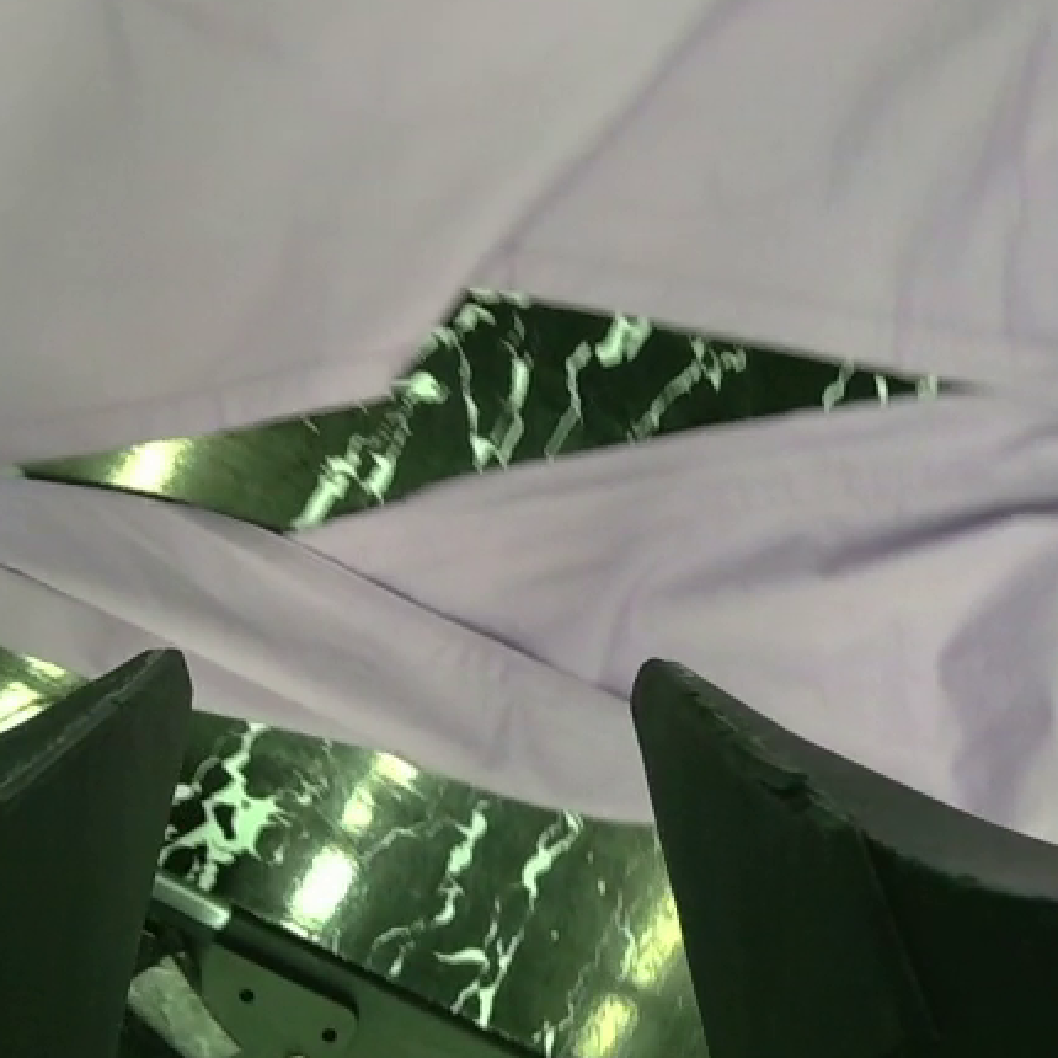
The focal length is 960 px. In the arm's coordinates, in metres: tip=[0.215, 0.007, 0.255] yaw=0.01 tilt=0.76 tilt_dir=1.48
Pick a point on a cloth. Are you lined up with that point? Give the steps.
Cloth: pixel (89, 207)
Spot straight below the gripper: (363, 547)
Error right in the image ≈ -0.105 m
Error up in the image ≈ 0.130 m
Image right, in the arm's axes = (cos(yaw), sin(yaw)) = (cos(0.01), sin(0.01)) = (1.000, 0.010)
Image up, in the arm's axes = (-sin(yaw), cos(yaw)) = (-0.010, 1.000)
Move = error right * image right + error up * image up = -0.105 * (1.000, 0.010) + 0.130 * (-0.010, 1.000) = (-0.106, 0.129) m
New position = tip + move = (0.215, 0.007) + (-0.106, 0.129) = (0.109, 0.136) m
Length of the move = sqrt((-0.106)^2 + 0.129^2) = 0.167 m
Lined up (within 0.02 m)? 0.167 >= 0.02, so no
